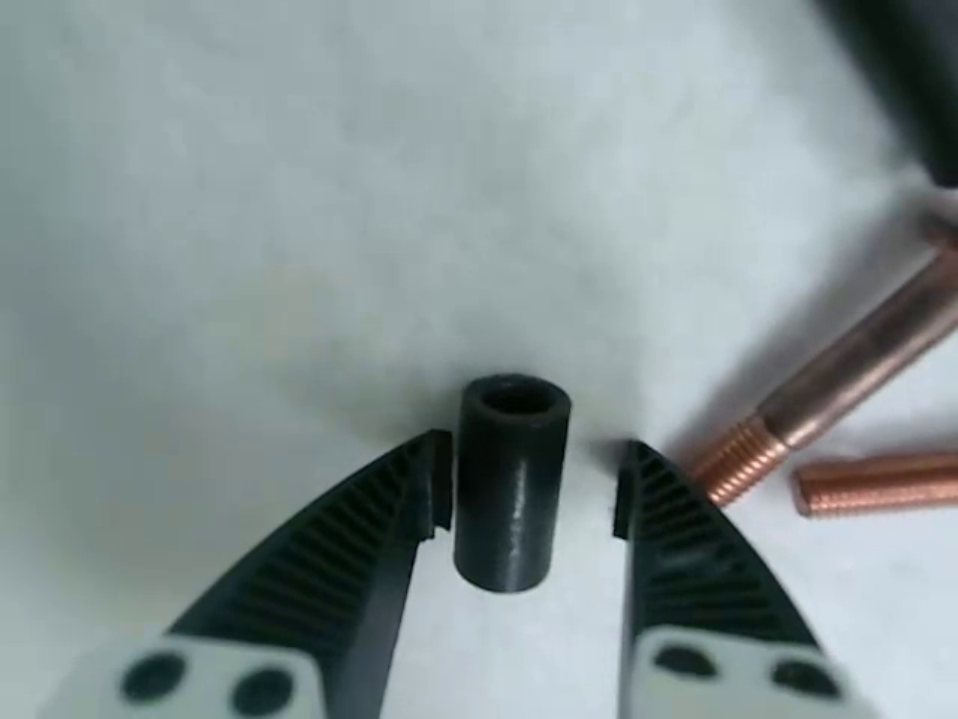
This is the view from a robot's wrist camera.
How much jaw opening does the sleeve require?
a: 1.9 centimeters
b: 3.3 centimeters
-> a
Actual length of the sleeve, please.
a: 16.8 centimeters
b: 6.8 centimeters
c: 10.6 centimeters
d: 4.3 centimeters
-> d
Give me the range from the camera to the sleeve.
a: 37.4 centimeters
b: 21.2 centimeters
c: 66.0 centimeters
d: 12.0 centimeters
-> d
